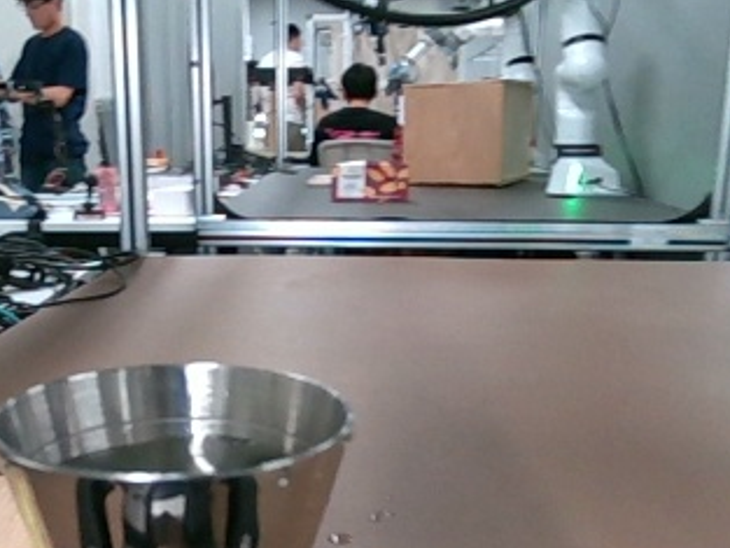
Estimate depth: the spot at [383, 346].
93.3 cm
Compute the depth of the steel jigger cup @ [171, 502] in camera coordinates. If something is missing from the image, reply n/a.
9.3 cm
Does the camera see the spot at [15, 341] at a greater distance than the spot at [204, 164]?
nope
